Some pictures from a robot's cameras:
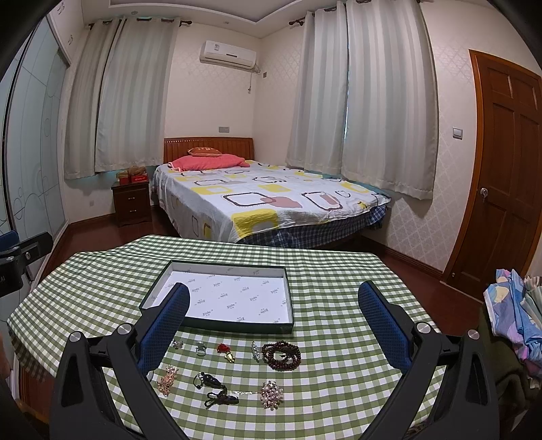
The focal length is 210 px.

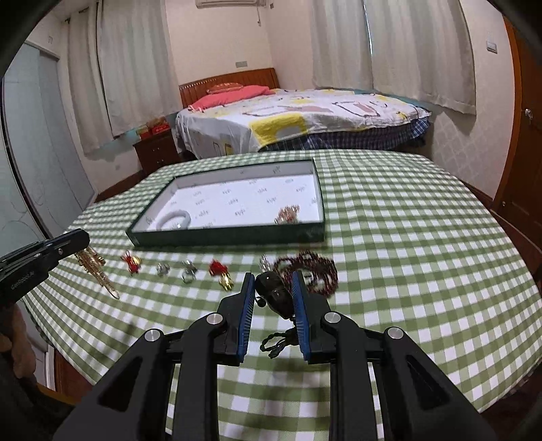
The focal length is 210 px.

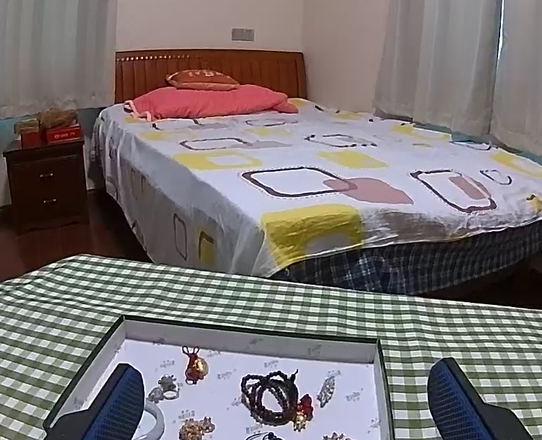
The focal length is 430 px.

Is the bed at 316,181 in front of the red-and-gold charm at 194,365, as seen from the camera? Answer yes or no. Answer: no
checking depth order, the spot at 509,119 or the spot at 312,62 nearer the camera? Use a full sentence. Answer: In this photo, of the spot at 509,119 and the spot at 312,62, the one closer to the camera is the spot at 509,119.
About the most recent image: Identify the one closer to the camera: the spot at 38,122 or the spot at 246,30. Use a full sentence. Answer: Comparing the spot at 38,122 and the spot at 246,30, the smaller distance from the camera belongs to the spot at 38,122.
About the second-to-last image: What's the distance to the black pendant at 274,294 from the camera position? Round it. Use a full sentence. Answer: The camera is separated from the black pendant at 274,294 by 12 cm.
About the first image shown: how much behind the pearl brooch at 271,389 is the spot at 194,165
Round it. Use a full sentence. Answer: Along the optical axis, the spot at 194,165 lies beyond the pearl brooch at 271,389 by 186 cm.
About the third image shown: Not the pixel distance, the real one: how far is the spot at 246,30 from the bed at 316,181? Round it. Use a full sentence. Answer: In the real scene, the spot at 246,30 and the bed at 316,181 are separated by 223 cm, point to point.
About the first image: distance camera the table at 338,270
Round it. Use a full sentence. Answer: In camera coordinates, the table at 338,270 has a depth of 62 cm.
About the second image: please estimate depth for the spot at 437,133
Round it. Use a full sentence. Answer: The estimated depth of the spot at 437,133 from the camera is 111 cm.
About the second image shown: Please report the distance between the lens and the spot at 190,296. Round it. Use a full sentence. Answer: Looking through the camera, the spot at 190,296 is about 23 cm away.
